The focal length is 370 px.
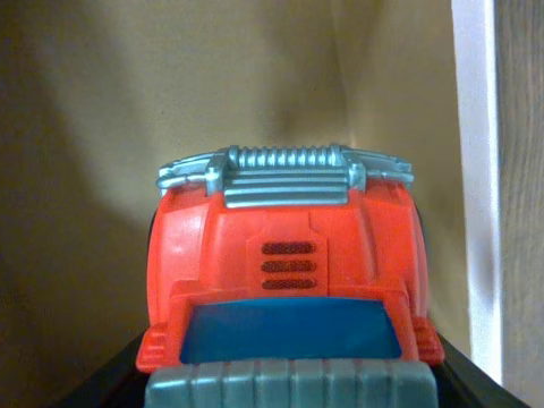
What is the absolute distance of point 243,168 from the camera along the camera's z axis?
0.080m

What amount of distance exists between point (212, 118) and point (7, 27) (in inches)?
3.50

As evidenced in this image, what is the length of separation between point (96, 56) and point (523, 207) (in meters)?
0.241

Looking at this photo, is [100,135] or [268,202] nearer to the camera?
[268,202]

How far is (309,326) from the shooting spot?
0.212 feet

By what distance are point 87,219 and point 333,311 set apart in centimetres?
15.1

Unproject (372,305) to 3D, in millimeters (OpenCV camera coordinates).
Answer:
(19, 19, 67)

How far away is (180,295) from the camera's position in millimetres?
69

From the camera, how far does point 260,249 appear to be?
7.0cm

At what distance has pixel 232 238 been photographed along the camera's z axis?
7.1 centimetres

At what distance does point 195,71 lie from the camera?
16.8cm

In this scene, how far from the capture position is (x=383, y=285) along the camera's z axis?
0.227ft

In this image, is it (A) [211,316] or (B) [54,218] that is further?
(B) [54,218]

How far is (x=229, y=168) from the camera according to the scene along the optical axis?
80 mm

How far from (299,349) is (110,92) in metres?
0.148

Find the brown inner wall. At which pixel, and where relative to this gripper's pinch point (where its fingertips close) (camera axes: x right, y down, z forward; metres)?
[98, 135], offset (-0.083, -0.066, 0.075)

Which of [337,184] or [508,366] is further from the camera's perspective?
[508,366]

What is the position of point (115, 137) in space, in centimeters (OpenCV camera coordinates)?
(-7.2, -3.0, 17.1)
